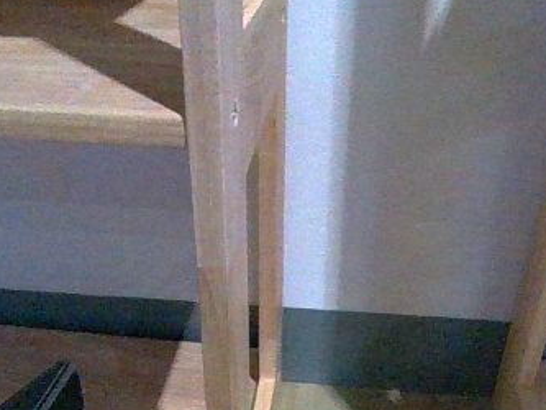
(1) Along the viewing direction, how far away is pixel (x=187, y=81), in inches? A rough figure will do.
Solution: It's roughly 12 in from the lens.
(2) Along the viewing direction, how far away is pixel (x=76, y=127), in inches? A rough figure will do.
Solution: It's roughly 13 in from the lens.
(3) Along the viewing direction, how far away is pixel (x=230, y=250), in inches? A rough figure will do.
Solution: It's roughly 14 in from the lens.
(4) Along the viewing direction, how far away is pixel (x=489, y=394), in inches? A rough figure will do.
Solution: It's roughly 30 in from the lens.
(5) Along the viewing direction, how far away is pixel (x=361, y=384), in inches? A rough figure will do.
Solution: It's roughly 31 in from the lens.
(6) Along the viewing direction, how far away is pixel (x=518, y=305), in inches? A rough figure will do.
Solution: It's roughly 27 in from the lens.
